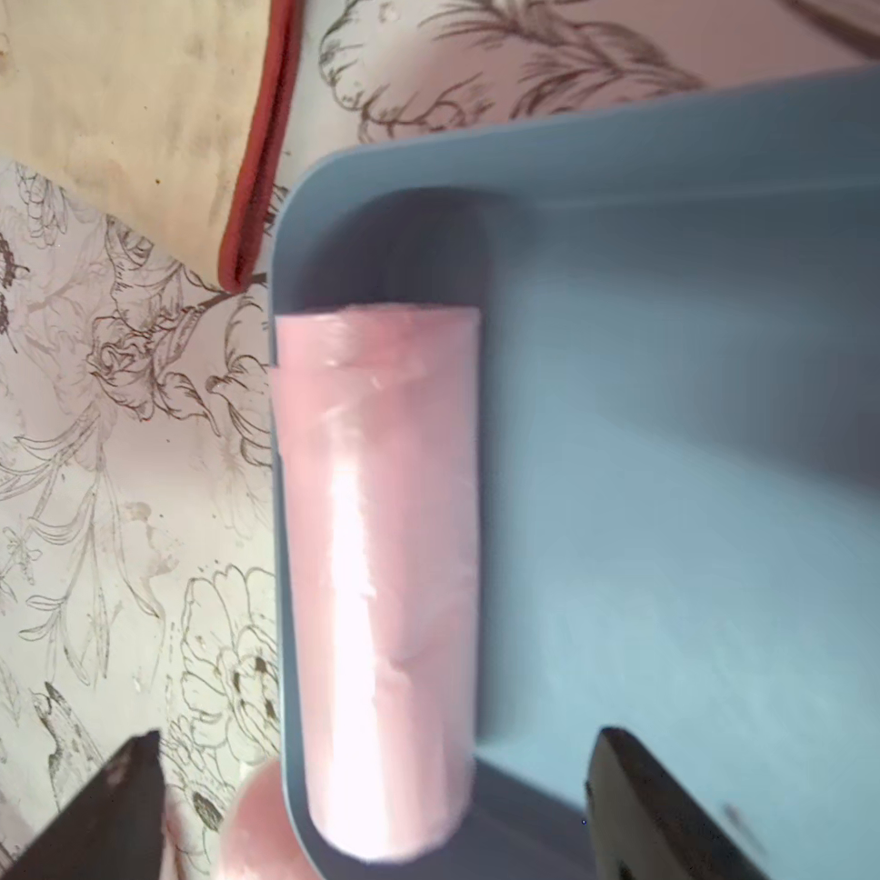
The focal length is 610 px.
Q1. whats the distance gripper tips -> the pink roll at pixel column 376, row 368
I need it in cm. Number only.
A1. 7.3

